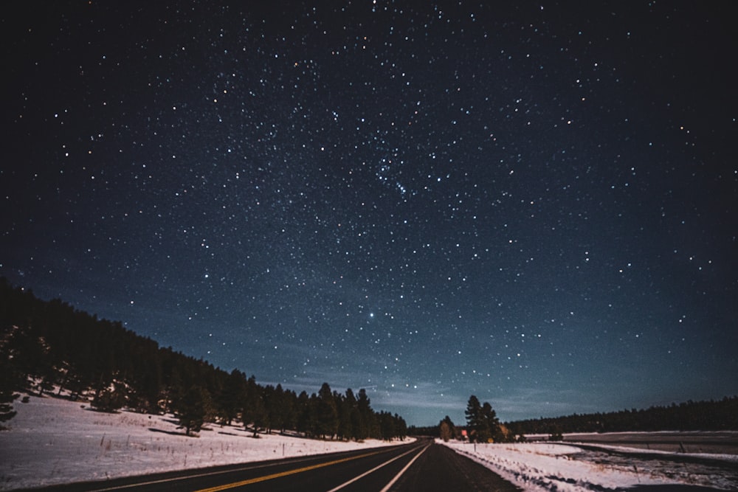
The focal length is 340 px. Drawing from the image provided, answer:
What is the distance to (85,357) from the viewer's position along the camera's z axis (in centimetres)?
6550

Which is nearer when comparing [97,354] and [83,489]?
[83,489]

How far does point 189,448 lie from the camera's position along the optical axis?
1236 inches

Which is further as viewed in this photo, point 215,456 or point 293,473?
point 215,456

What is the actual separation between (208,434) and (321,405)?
1018 inches

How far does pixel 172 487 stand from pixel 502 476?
13331 mm

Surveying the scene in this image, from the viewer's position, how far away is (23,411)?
136 ft

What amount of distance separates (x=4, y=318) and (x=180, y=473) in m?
98.1

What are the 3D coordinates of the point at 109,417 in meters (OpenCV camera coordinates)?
(-39.05, 25.88, 50.94)

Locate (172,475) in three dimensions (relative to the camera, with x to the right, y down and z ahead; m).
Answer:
(-7.66, 8.93, 13.17)

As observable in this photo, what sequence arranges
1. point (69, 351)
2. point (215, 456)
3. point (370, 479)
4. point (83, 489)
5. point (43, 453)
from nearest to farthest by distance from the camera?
point (83, 489), point (370, 479), point (43, 453), point (215, 456), point (69, 351)

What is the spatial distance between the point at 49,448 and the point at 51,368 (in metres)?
51.0

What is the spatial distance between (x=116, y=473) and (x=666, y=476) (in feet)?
99.2

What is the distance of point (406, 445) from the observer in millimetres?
76500

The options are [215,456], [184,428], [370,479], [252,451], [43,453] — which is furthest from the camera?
[184,428]

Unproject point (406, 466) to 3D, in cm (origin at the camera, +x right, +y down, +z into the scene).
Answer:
(221, 1307, 2005)

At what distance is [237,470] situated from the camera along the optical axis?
15.7 meters

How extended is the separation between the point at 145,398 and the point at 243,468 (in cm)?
7225

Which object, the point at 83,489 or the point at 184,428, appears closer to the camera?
the point at 83,489

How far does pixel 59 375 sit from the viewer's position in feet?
206

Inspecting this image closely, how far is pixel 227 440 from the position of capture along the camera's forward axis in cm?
4834

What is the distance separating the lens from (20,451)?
20.3 m

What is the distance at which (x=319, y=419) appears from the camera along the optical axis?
7556 cm
